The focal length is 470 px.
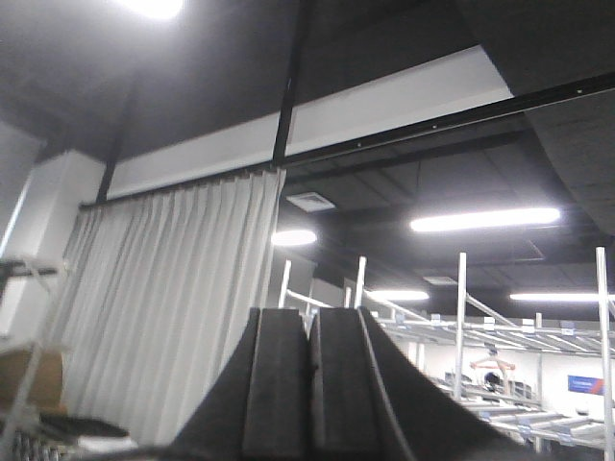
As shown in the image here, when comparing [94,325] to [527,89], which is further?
[94,325]

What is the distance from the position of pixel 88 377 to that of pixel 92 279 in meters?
0.577

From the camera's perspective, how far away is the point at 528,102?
148.6 centimetres

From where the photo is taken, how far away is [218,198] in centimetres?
226.0

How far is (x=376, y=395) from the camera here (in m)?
0.078

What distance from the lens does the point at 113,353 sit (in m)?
2.256

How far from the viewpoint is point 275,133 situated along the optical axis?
7.691 ft

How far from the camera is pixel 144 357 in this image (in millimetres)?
2098

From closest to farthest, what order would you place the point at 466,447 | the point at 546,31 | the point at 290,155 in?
the point at 466,447
the point at 546,31
the point at 290,155

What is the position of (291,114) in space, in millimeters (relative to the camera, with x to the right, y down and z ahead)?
(-73, -481, 2266)

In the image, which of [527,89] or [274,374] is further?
[527,89]

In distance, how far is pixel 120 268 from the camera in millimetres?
2543

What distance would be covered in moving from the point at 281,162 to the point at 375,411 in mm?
2054

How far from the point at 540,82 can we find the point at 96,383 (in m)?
2.217

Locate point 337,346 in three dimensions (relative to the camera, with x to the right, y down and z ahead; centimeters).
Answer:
(0.6, 2.5, 9.0)

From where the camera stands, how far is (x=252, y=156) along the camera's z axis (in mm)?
2394

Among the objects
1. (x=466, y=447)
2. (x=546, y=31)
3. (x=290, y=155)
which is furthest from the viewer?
(x=290, y=155)

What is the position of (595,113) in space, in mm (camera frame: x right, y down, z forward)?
(876, -309, 1454)

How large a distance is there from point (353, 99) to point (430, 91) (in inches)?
14.67

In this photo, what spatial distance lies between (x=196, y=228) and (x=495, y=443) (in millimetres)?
2286

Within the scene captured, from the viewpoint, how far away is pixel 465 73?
1739 millimetres

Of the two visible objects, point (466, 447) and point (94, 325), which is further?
point (94, 325)

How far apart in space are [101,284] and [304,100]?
147.0 cm
